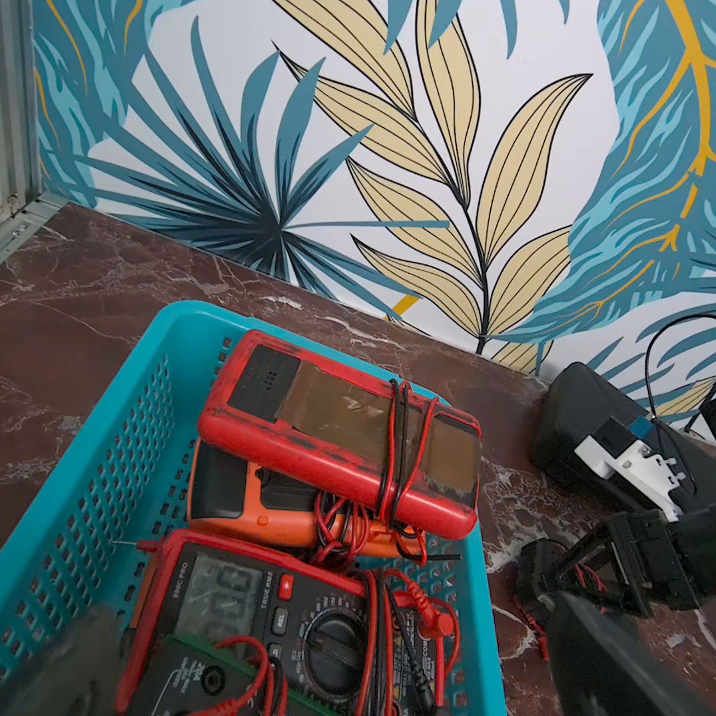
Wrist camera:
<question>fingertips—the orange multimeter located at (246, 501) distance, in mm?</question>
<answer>209</answer>
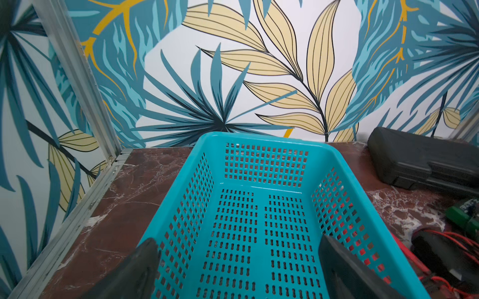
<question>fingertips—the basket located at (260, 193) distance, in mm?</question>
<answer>263</answer>
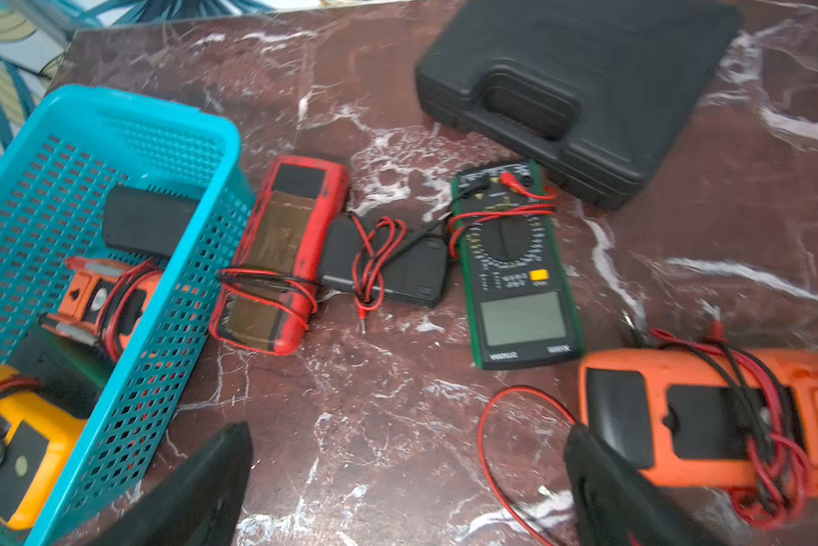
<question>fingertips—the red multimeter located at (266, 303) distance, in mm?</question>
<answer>232</answer>
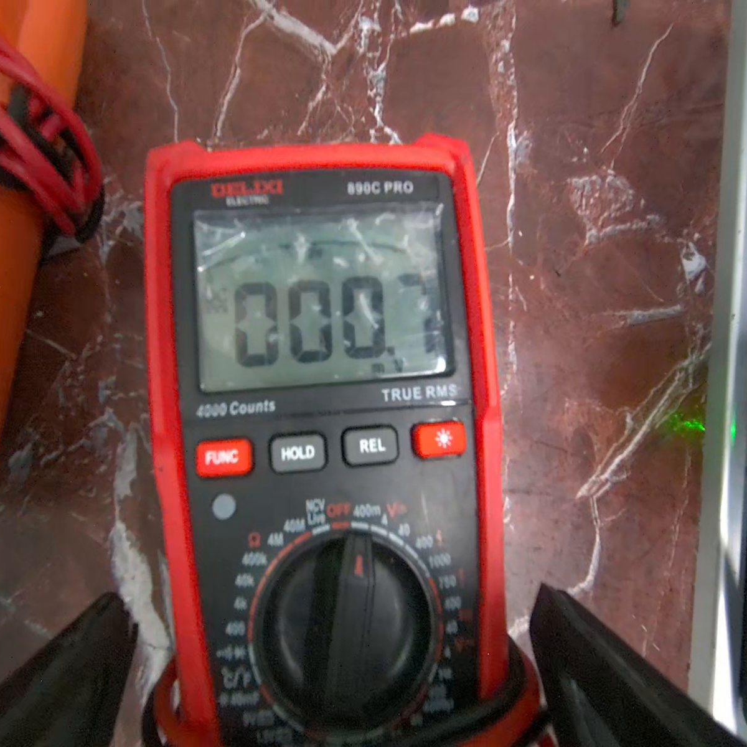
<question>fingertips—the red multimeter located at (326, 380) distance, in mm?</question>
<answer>49</answer>
